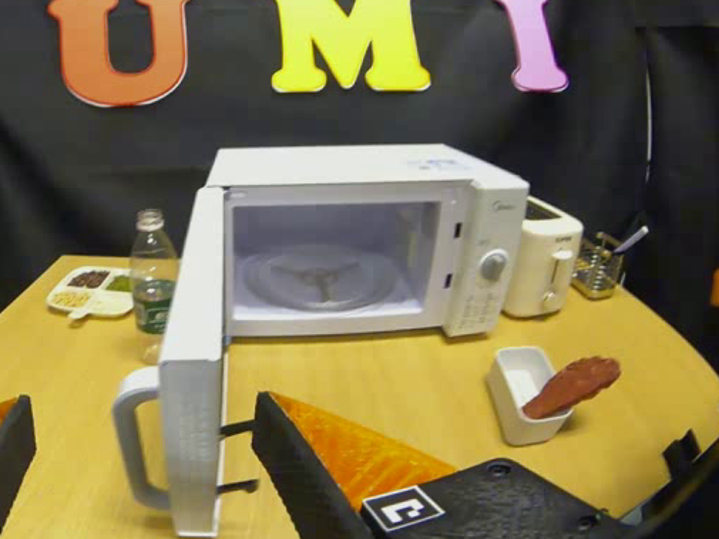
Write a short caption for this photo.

Robot gripper facing an open microwave

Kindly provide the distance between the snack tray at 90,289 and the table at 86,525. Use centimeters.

A straight line from the snack tray at 90,289 to the table at 86,525 would be 45.3cm long.

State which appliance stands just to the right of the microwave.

A cream toaster

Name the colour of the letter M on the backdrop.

Yellow

